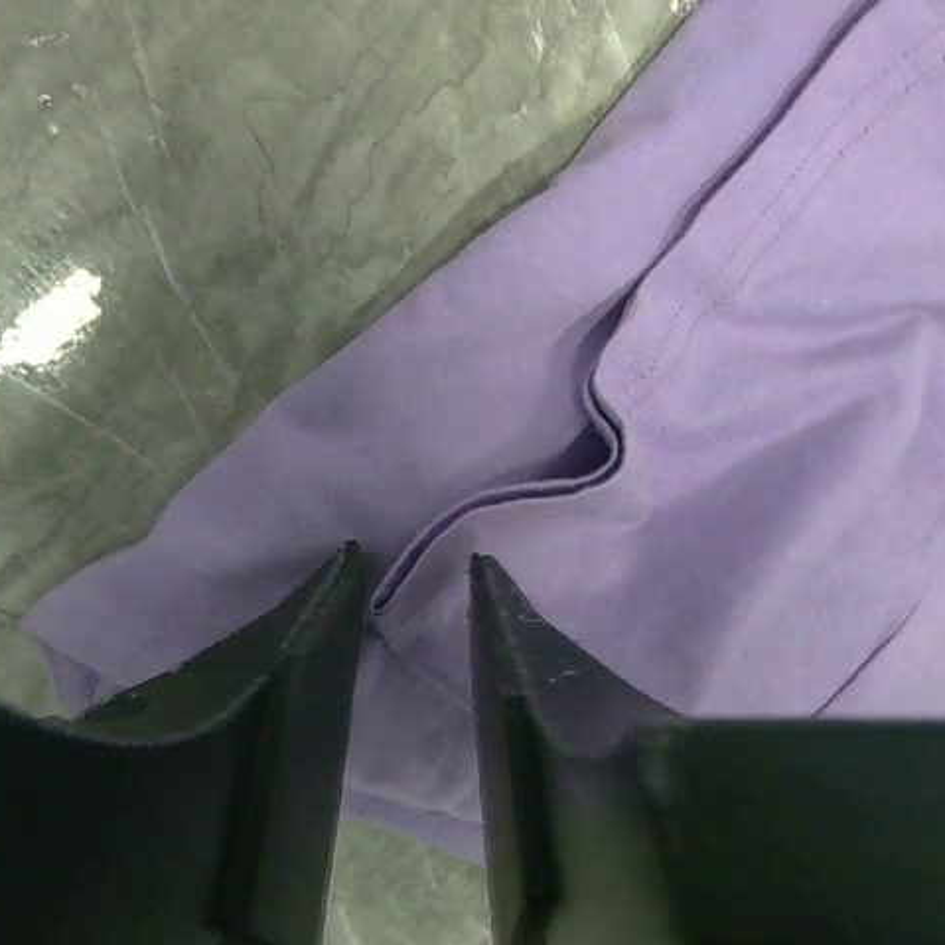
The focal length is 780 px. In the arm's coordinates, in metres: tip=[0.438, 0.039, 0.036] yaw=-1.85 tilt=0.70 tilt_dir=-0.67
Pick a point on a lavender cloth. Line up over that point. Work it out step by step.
Lavender cloth: at (744, 389)
Where the gripper would land: (404, 557)
Gap right in the picture ≈ 0.081 m
Gap up in the picture ≈ 0.032 m
Picture right, in the arm's axes = (cos(yaw), sin(yaw)) = (cos(-1.85), sin(-1.85)) = (-0.276, -0.961)
Picture up, in the arm's axes = (-sin(yaw), cos(yaw)) = (0.961, -0.276)
Move = gap right × picture right + gap up × picture up = 0.081 × (-0.276, -0.961) + 0.032 × (0.961, -0.276) = (0.008, -0.087) m
New position = tip + move = (0.438, 0.039) + (0.008, -0.087) = (0.446, -0.048) m
Distance to move = √(0.008² + (-0.087)²) = 0.087 m
Already lined up (within 0.02 m)? 0.087 ≥ 0.02, so no
